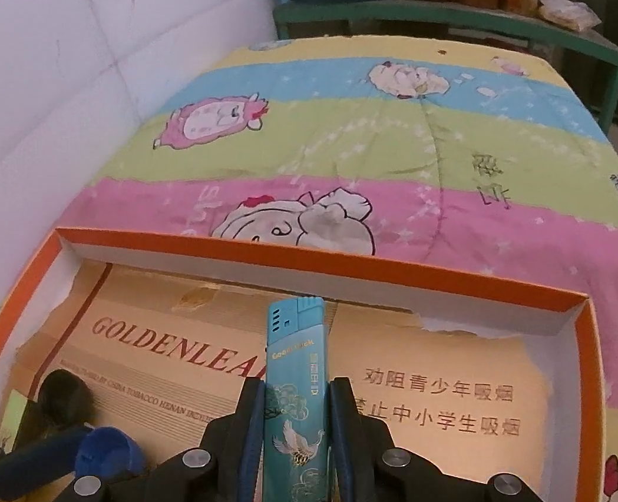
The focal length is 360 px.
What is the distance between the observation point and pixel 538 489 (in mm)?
96

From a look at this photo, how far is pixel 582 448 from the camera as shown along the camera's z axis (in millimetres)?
88

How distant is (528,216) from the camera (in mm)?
195

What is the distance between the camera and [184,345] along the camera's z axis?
0.162 metres

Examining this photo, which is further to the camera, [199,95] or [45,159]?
[199,95]

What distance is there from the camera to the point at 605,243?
17.5cm

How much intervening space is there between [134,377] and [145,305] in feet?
0.142

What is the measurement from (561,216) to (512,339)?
0.110m

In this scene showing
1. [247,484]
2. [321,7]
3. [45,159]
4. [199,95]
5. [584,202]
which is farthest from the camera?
[321,7]

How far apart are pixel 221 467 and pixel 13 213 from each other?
0.296m

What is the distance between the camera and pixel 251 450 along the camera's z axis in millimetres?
80

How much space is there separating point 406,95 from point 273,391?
29.8 centimetres

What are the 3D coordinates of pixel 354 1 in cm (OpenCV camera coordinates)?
(10.1, -54.5, 64.8)

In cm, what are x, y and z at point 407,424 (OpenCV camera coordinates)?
(3.9, 6.6, 12.5)

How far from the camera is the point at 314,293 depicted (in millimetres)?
168

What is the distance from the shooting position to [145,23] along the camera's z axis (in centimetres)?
35.1

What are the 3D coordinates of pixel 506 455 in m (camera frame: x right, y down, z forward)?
(0.078, 0.076, 0.109)

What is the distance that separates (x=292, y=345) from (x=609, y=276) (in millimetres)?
187

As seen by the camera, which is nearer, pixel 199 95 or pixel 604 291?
pixel 604 291

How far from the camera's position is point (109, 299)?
0.189 meters

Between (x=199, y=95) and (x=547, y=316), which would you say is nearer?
(x=547, y=316)

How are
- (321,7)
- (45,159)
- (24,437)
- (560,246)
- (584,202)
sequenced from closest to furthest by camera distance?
(24,437)
(560,246)
(584,202)
(45,159)
(321,7)

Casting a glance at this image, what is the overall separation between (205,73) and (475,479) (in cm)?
52.1
